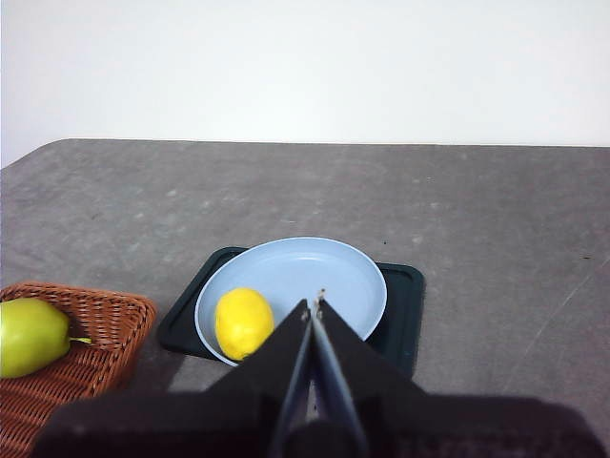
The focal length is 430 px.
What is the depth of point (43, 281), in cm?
56.6
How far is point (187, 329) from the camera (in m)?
0.460
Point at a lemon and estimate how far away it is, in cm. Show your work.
Location: (244, 315)
Edges: (219, 342), (264, 297)
Size in the image = sqrt((264 - 219)^2 + (342 - 297)^2) = 64 px
True size ≈ 5.9 cm
Depth = focal length * true size / size in the image = 430 * 5.9 / 64 = 39.6 cm
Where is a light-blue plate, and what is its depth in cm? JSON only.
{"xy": [287, 269], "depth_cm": 51.1}
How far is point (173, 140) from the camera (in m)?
0.914
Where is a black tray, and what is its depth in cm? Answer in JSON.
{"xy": [395, 338], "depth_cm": 42.1}
